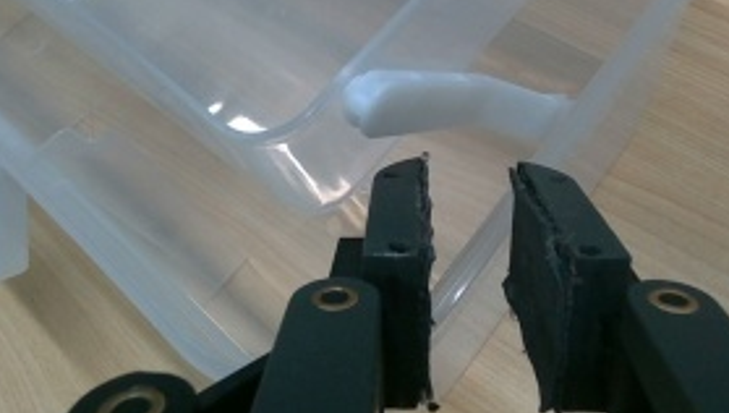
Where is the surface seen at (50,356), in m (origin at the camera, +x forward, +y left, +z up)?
(0.231, 0.118, -0.057)

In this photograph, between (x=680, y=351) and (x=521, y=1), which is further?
(x=521, y=1)

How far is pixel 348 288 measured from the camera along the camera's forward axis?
0.076m

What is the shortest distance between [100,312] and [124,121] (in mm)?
94

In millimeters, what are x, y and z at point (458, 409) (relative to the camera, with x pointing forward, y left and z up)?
(189, -31, -67)

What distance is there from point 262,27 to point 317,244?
4.91 inches

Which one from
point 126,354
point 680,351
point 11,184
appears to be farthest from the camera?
point 126,354

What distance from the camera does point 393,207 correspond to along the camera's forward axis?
3.58 inches

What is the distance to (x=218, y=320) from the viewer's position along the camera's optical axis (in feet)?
0.731

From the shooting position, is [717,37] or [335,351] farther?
[717,37]

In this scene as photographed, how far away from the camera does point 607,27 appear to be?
24.6 cm

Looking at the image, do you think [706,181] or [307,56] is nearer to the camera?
[706,181]

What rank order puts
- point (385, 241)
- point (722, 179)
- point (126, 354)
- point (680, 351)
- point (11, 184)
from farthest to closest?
point (126, 354), point (722, 179), point (11, 184), point (385, 241), point (680, 351)

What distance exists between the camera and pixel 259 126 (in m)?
0.261

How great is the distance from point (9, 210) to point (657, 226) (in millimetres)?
214

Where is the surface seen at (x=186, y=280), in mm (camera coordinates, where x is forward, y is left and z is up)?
(234, 69, -29)

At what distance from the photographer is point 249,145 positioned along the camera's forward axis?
254 millimetres

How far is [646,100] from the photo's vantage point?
0.728 ft

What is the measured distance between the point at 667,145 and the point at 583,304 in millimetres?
171

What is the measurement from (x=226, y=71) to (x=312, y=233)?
102 millimetres

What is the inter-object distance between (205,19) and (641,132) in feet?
0.727

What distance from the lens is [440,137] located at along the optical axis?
23.7 cm

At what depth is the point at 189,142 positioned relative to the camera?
10.47 inches
